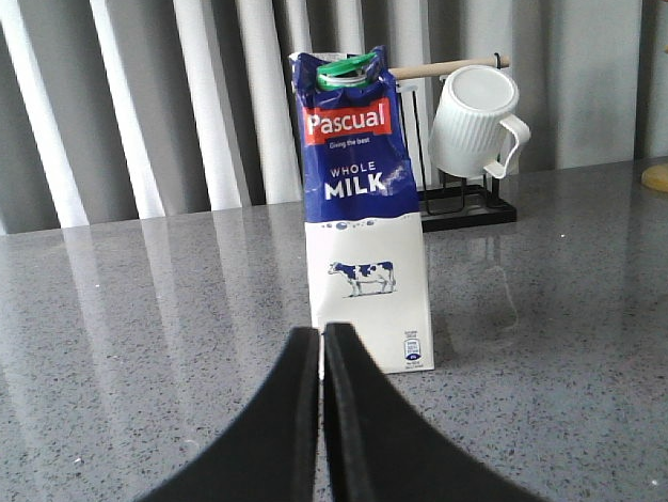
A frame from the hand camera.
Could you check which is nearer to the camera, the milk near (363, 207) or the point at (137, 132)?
milk near (363, 207)

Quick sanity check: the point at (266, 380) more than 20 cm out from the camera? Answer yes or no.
no

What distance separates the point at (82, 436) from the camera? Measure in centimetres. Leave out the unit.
32

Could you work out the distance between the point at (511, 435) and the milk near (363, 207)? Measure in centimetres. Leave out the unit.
14

